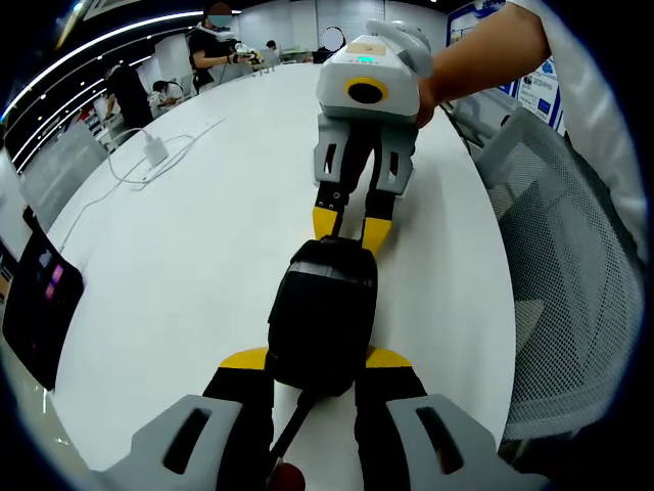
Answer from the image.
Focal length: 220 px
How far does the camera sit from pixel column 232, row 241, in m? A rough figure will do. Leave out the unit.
0.21
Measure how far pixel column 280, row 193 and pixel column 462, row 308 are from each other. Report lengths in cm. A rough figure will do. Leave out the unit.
24
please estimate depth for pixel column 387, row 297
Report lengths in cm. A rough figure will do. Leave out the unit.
17
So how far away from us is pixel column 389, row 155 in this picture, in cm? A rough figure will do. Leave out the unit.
16
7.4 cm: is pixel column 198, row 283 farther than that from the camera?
yes
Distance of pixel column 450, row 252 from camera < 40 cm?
yes
